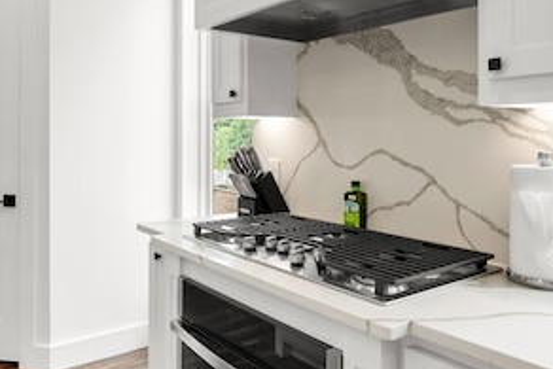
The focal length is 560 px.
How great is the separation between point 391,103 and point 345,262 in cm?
74

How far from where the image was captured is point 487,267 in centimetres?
168

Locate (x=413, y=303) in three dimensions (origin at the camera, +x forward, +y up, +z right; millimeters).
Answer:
(1293, -259, 297)

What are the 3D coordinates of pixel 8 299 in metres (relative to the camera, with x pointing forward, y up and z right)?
(2.96, -0.62, -1.46)

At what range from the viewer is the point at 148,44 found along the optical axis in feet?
10.6

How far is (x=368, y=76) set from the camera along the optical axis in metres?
2.08

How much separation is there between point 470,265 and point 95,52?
231 cm

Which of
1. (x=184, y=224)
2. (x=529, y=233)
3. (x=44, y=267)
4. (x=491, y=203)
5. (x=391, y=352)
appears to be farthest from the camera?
(x=44, y=267)

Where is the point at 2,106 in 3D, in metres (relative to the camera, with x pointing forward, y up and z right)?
(2.89, 0.42, -1.50)

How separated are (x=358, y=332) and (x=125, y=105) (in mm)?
2328

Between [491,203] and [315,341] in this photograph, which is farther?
[491,203]

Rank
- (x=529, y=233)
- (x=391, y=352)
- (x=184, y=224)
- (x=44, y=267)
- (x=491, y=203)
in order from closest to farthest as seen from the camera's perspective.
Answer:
1. (x=391, y=352)
2. (x=529, y=233)
3. (x=491, y=203)
4. (x=184, y=224)
5. (x=44, y=267)

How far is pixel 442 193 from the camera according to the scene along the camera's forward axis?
1871 millimetres

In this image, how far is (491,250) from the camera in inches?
68.8

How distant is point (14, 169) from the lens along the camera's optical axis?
2.91 meters

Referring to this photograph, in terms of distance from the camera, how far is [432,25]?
1.85m

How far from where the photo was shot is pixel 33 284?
2.93 meters

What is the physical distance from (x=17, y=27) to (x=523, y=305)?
271 centimetres

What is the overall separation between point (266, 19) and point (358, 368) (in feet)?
4.11

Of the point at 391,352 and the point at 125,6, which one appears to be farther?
the point at 125,6

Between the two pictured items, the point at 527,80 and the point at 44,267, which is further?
the point at 44,267

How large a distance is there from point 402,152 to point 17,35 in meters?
2.14

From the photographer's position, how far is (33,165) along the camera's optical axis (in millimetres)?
2890
